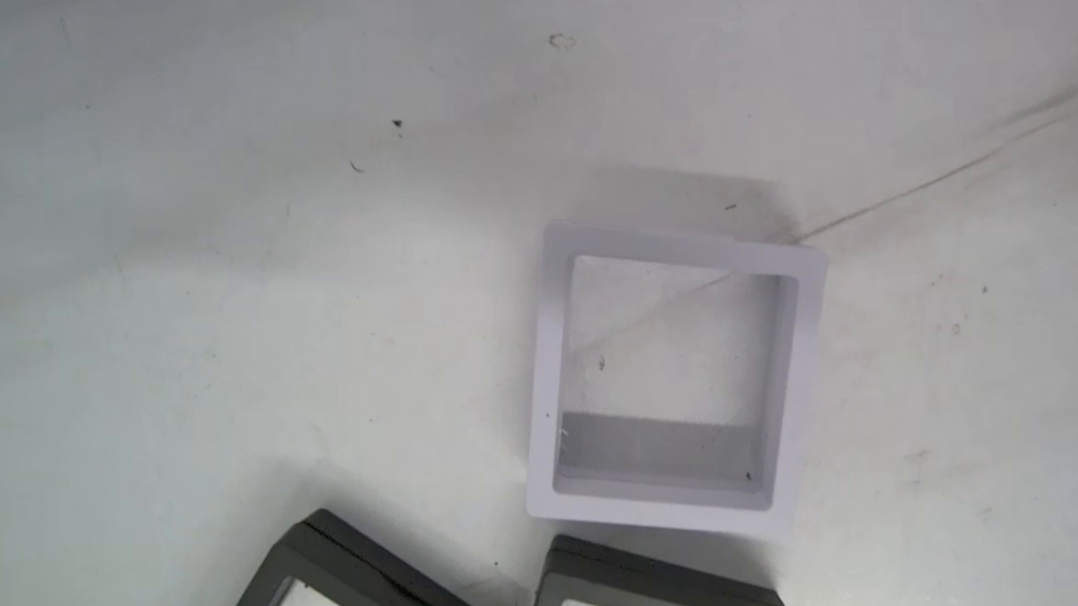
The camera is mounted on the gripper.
[request] Give your best guess for how wide the white square plastic brooch box near (641,470) is. No need to be exact. Write numbers in words.
[reply] seven centimetres
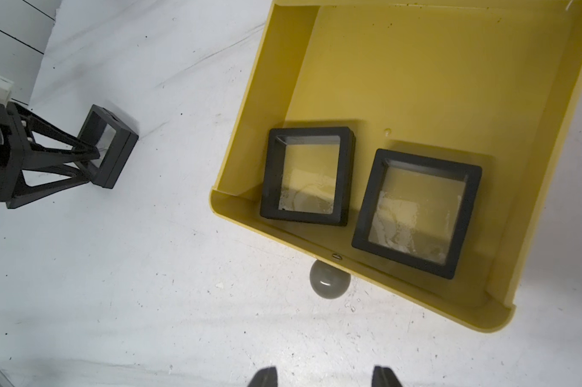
[request] Give your best guess for how wide the glossy grey knob near (330,280) is. No need to be exact. Write numbers in words.
[reply] three centimetres
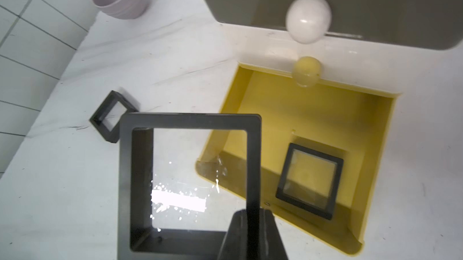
[request] Give your best guess for how wide the yellow knob near (306,70) is. No need to be exact. Write numbers in words.
[reply] three centimetres
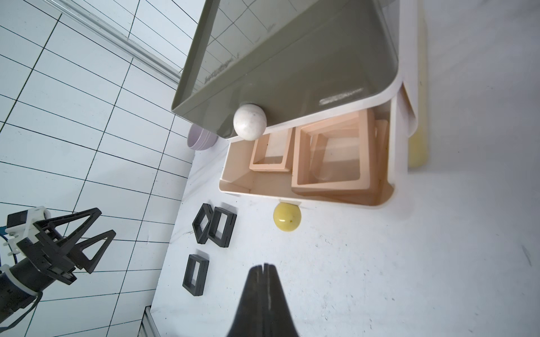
[request] Give your best guess for how wide the white knob near (250,117) is. No need to be exact. Write numbers in words.
[reply] three centimetres
